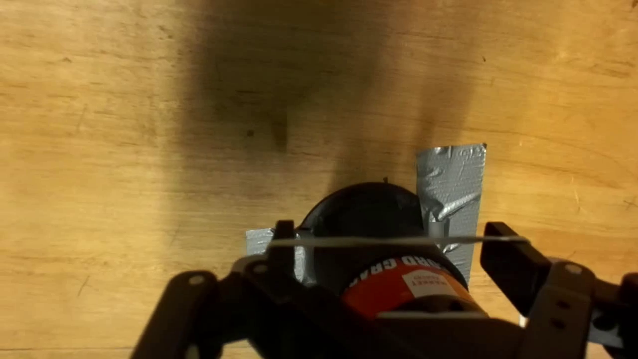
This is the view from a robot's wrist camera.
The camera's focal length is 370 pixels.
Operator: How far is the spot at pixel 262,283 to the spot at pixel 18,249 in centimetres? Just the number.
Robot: 20.5
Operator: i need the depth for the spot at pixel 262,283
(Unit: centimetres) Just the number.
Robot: 10.8
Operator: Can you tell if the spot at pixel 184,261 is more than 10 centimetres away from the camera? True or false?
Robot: true
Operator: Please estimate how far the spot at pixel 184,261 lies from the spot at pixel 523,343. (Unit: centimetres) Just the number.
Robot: 21.5
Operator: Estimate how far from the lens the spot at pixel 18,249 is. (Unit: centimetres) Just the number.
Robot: 22.4
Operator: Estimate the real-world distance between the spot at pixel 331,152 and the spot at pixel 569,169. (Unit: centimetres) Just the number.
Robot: 17.4
